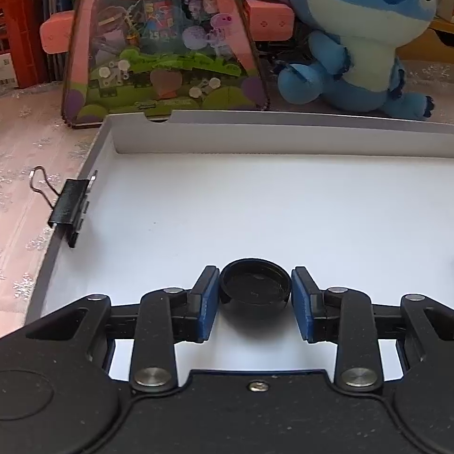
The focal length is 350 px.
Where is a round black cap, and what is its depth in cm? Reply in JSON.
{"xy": [256, 286], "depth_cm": 16.3}
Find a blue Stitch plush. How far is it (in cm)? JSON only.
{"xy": [360, 10], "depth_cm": 25.0}
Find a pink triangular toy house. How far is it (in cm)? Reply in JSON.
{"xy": [161, 20], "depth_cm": 25.2}
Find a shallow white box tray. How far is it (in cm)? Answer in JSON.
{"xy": [289, 138], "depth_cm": 25.6}
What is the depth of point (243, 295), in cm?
15.9
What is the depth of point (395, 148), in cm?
26.8
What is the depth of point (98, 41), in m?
0.247
